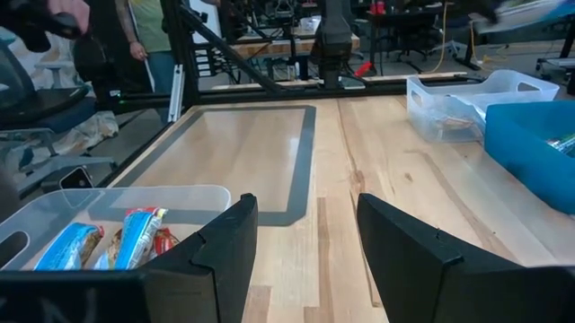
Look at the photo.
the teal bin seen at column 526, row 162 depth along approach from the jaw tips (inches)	9.4
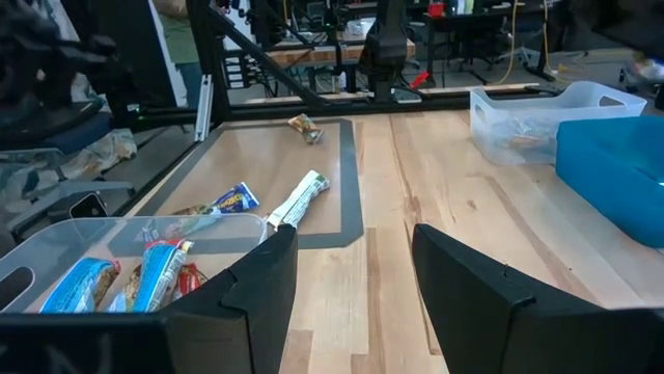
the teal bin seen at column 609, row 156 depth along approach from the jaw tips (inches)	9.4
